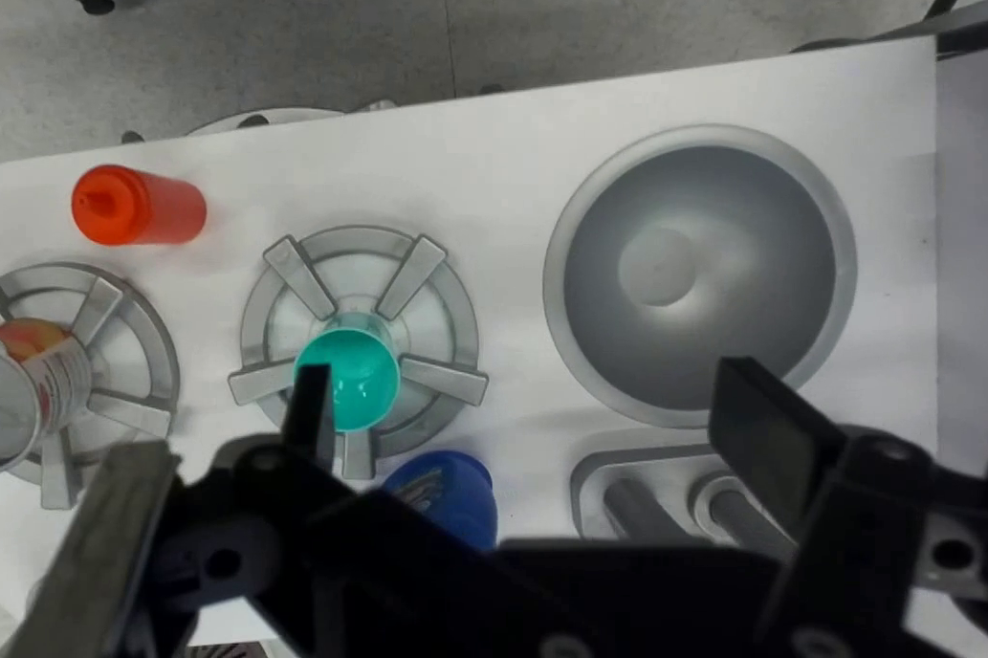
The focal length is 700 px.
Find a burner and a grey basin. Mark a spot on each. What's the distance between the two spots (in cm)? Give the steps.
Burner: at (360, 267), depth ~ 38.2 cm
Grey basin: at (700, 259), depth ~ 40.7 cm
Gap across the image ~ 19.6 cm
Depth gap = 40.7 - 38.2 = 2.5 cm
Total distance = sqrt(gap across the image**2 + depth gap**2) = sqrt(19.6**2 + 2.5**2) = 19.8 cm
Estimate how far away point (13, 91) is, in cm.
83.3
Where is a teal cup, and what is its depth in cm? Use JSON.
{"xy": [351, 345], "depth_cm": 35.1}
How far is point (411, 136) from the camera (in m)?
0.377
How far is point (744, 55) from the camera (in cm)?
80.1
